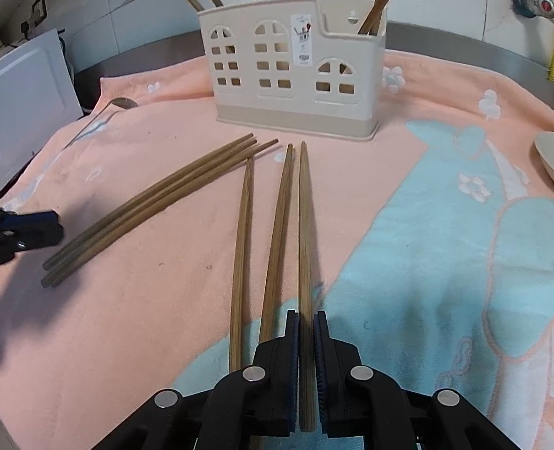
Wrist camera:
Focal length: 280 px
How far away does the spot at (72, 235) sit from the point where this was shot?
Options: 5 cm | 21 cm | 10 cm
21 cm

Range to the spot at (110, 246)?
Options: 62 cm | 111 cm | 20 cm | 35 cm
20 cm

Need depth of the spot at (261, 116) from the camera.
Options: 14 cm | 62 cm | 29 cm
29 cm

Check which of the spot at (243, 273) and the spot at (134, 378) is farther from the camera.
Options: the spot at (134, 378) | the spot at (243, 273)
the spot at (243, 273)

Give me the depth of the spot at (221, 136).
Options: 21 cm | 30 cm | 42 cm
30 cm

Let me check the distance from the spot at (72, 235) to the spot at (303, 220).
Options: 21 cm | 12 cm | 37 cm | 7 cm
21 cm

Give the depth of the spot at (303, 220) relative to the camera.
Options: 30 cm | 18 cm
18 cm

